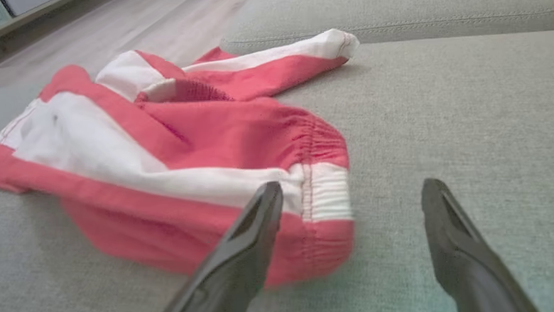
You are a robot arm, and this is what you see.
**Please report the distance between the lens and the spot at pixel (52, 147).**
The camera is 16.5cm from the spot at pixel (52, 147).

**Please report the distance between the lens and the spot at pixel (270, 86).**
The camera is 26.5cm from the spot at pixel (270, 86).

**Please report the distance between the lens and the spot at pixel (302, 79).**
The camera is 27.0cm from the spot at pixel (302, 79).

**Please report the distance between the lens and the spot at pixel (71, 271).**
The camera is 18.1cm from the spot at pixel (71, 271).

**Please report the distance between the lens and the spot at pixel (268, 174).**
The camera is 12.7cm from the spot at pixel (268, 174).

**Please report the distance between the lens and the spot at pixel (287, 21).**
The camera is 52.0cm from the spot at pixel (287, 21).

